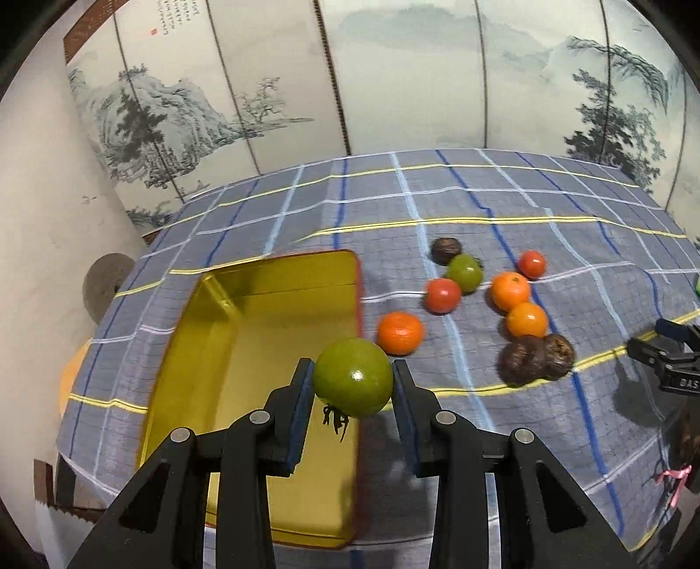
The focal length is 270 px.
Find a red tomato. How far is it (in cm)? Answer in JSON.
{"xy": [531, 264], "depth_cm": 23.4}
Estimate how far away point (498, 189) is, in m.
0.381
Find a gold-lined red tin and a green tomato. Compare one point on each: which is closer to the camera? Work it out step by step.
Gold-lined red tin: pixel (280, 315), depth ≈ 27.2 cm
Green tomato: pixel (352, 377), depth ≈ 10.2 cm
Depths: 10.2 < 27.2
Answer: green tomato
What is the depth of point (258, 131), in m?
0.921
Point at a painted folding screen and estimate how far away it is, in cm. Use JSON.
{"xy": [393, 79], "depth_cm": 63.7}
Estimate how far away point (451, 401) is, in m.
0.173
